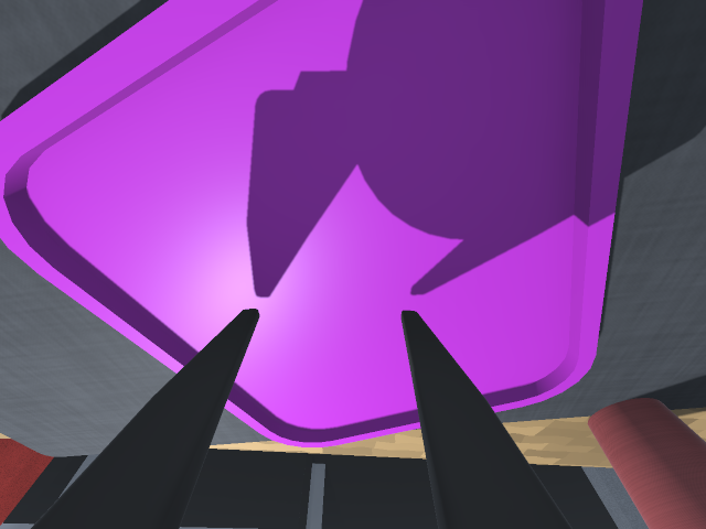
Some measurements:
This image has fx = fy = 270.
which is nearer, the spot at pixel (451, 14) or the tray at (337, 194)
[a] the tray at (337, 194)
[b] the spot at pixel (451, 14)
b
The spot at pixel (386, 349) is less than 9cm from camera, true?
[a] No
[b] Yes
a
From where this photo was taken, how far away is the spot at pixel (183, 115)?
[a] 7.7cm
[b] 15.4cm
[c] 30.9cm
a
More than 10cm between the camera and the spot at pixel (290, 95)?
[a] Yes
[b] No
b
Please tell me the depth of the spot at pixel (559, 94) as seen from the camera.
[a] 7.5cm
[b] 4.4cm
a
Let me know the depth of the spot at pixel (108, 82).
[a] 3.3cm
[b] 13.4cm
[c] 6.7cm
c
Could you work out the distance between the tray at (337, 194) and the spot at pixel (183, 115)?
[a] 5.0cm
[b] 1.5cm
[c] 2.8cm
a
